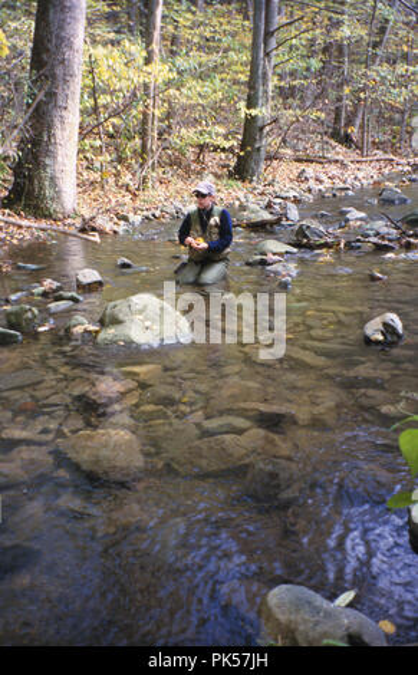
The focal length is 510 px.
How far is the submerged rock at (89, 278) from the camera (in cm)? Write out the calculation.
Edges: (75, 280), (103, 280)
Actual size ≈ 33.6 cm
Size in pixels = 103 - 75 = 28 px
Depth = focal length · actual size / size in pixels = 510 · 33.6 / 28 = 612.0 cm
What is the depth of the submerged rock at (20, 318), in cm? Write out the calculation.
Edges: (5, 319), (39, 319)
Actual size ≈ 31.6 cm
Size in pixels = 39 - 5 = 34 px
Depth = focal length · actual size / size in pixels = 510 · 31.6 / 34 = 474.0 cm
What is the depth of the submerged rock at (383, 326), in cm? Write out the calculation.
Edges: (363, 328), (403, 328)
Actual size ≈ 34.9 cm
Size in pixels = 403 - 363 = 40 px
Depth = focal length · actual size / size in pixels = 510 · 34.9 / 40 = 445.0 cm
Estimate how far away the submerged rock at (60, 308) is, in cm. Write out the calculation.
Edges: (47, 309), (73, 302)
Actual size ≈ 27.7 cm
Size in pixels = √((73 - 47)² + (309 - 302)²) = 27 px
Depth = focal length · actual size / size in pixels = 510 · 27.7 / 27 = 523.2 cm
